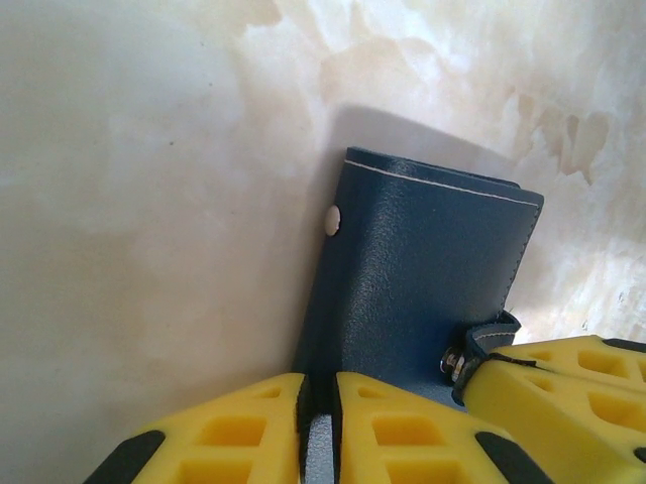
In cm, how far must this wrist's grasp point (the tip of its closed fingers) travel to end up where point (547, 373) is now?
5.7

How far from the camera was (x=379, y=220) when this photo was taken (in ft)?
0.277

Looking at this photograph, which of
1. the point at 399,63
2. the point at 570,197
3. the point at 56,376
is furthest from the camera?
the point at 570,197

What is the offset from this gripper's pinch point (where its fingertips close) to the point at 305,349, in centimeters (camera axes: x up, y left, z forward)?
(1.0, 0.3, 0.1)

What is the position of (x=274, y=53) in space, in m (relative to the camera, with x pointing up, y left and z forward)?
(0.035, 0.008, 0.072)

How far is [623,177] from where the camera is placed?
194 millimetres

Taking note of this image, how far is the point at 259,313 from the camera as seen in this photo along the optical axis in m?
0.089

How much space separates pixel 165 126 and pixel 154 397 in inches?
2.10

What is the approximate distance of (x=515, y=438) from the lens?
92 mm

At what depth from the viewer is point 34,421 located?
0.223 feet

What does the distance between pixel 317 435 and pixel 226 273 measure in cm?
5.1

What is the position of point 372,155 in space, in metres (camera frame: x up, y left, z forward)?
(0.018, -0.012, 0.081)

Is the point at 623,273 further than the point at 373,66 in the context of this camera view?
Yes

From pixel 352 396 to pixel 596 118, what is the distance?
152mm

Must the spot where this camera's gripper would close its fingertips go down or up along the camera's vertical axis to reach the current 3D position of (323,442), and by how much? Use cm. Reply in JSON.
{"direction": "down", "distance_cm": 1.7}

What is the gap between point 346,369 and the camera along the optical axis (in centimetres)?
9.5

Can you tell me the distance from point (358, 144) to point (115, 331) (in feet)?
0.205

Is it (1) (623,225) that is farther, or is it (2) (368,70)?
(1) (623,225)

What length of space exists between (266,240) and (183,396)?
38 millimetres

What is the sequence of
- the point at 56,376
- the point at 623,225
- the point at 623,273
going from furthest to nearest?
the point at 623,273 > the point at 623,225 > the point at 56,376

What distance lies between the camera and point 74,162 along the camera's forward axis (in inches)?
2.33

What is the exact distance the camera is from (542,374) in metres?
0.097

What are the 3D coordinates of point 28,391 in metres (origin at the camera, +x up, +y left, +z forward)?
(-0.025, 0.048, 0.066)

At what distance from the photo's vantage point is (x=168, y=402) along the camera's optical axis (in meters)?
0.082

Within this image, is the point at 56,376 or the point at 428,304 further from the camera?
the point at 428,304

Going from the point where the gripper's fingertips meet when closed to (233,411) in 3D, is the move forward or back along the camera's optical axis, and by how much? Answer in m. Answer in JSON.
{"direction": "back", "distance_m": 0.023}
